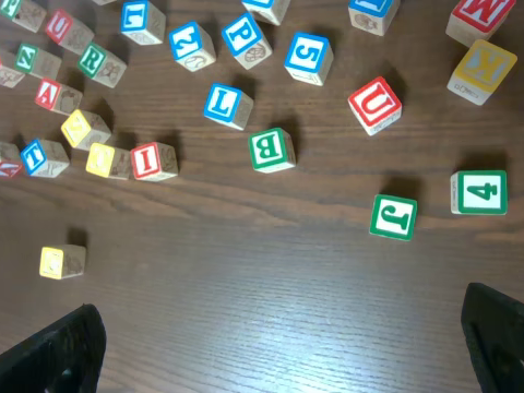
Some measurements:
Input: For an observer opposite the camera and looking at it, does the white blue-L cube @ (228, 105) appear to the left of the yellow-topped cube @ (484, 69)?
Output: No.
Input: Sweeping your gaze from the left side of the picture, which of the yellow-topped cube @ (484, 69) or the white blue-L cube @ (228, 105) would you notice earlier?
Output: The white blue-L cube.
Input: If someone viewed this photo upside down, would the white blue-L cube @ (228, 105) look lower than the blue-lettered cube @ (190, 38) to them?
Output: No.
